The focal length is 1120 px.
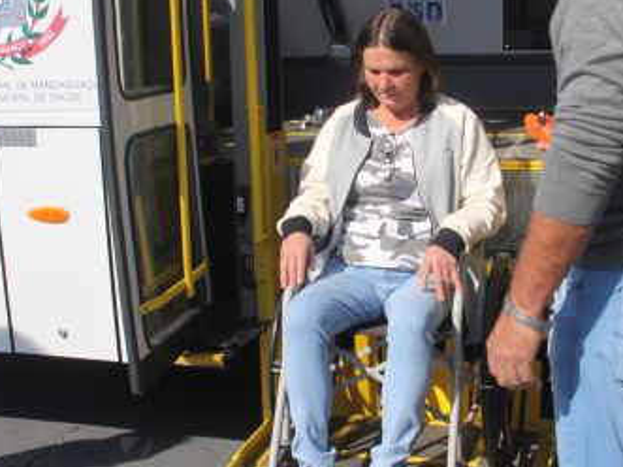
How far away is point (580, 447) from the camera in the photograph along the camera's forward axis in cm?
240

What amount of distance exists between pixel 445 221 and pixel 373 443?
0.92 m

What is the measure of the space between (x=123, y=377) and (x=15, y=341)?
4.42ft

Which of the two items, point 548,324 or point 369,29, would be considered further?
point 369,29

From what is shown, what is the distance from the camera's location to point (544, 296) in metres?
2.20

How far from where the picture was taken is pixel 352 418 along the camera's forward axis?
4019 mm

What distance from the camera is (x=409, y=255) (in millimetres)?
3430

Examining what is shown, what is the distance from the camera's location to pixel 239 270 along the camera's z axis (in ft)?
13.3

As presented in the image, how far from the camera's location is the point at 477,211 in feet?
11.0

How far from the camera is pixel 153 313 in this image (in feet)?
11.9

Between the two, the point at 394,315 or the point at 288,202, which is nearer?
the point at 394,315

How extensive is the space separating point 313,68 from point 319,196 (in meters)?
1.91

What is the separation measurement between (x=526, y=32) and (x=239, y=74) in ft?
5.65

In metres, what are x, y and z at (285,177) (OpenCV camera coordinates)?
(-0.10, -0.20, 4.02)

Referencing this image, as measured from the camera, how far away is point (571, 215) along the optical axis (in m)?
2.10

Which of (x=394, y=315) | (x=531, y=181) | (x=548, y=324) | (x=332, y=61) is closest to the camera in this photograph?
(x=548, y=324)

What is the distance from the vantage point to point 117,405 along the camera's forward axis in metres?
4.67

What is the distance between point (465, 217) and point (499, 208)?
15 cm

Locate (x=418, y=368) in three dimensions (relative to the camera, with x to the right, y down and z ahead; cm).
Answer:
(30, 38, 314)

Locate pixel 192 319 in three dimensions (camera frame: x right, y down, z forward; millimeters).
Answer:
(-409, 295, 3849)

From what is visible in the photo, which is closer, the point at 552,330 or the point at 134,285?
the point at 552,330

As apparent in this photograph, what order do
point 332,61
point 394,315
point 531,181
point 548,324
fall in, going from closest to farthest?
point 548,324, point 394,315, point 531,181, point 332,61

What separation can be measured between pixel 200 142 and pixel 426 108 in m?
0.91
